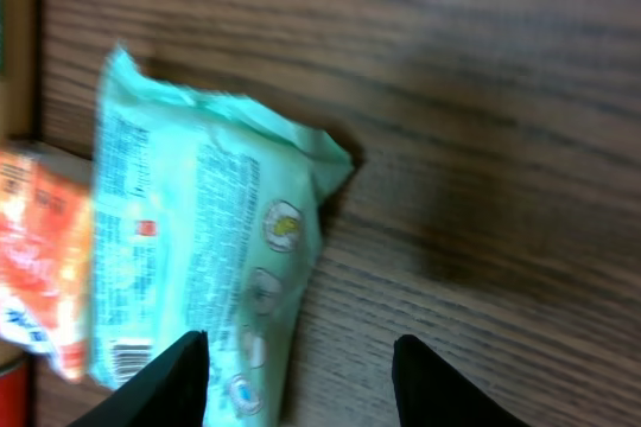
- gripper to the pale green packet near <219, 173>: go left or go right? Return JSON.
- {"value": "left"}
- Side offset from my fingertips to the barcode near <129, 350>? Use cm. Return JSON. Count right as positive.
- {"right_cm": -6.0}
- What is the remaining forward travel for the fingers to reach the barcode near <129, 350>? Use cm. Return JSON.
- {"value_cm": 2.7}
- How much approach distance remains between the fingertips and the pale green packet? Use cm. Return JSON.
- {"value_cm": 2.1}
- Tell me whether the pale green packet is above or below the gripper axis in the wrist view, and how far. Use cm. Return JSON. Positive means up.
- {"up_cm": 3.9}
